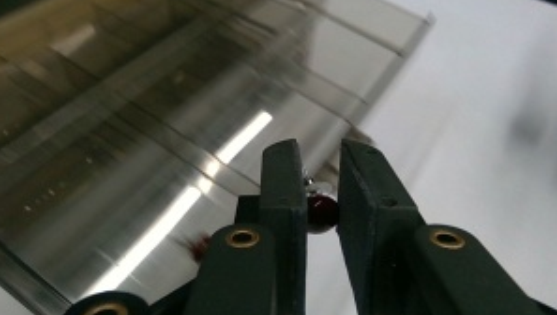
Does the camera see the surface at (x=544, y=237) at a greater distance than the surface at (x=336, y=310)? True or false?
True.

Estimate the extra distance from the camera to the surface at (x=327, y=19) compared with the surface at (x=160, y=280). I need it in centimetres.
4.3 centimetres.

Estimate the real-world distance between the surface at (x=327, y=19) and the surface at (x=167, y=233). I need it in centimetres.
16.9 centimetres.

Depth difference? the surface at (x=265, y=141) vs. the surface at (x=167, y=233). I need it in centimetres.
5.1 centimetres.

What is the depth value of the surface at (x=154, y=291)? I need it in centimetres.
21.9 centimetres.

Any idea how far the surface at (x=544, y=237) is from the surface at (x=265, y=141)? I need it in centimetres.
19.5 centimetres.

